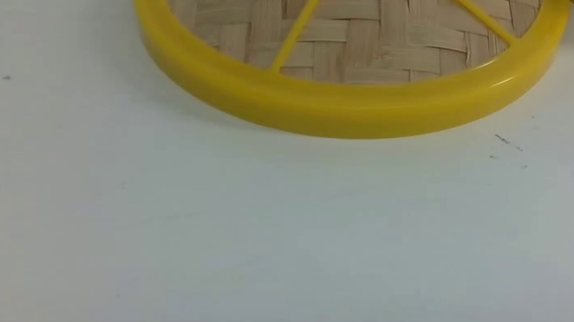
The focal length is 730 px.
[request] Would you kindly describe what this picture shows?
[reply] Part of a round object with a smooth yellow plastic-looking rim, yellow spokes and a woven tan centre is seen at the top of a mostly empty white surface.
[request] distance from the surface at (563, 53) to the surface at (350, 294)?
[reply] It comes to 0.187 metres.
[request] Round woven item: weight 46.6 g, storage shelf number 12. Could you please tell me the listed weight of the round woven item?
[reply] 46.6 g
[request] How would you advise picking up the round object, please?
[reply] Grip it gently by its rigid outer rim and avoid pressing on the thin strips in the middle.
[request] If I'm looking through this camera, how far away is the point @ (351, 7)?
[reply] Estimated at 0.341 metres.
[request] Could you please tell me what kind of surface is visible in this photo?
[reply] A plain white surface with a few small dark marks.
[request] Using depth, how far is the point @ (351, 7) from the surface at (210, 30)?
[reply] Looks like 0.066 metres.
